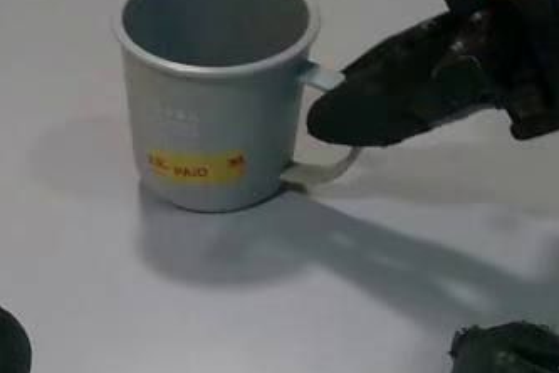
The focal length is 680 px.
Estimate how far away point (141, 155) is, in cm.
32.5
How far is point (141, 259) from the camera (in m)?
0.32
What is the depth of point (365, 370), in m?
0.26
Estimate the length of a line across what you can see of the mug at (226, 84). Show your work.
Real size ≈ 8.3 cm
Edges: (129, 105), (319, 65)
Apparent size = √((319 - 129)² + (105 - 65)²) = 194 px
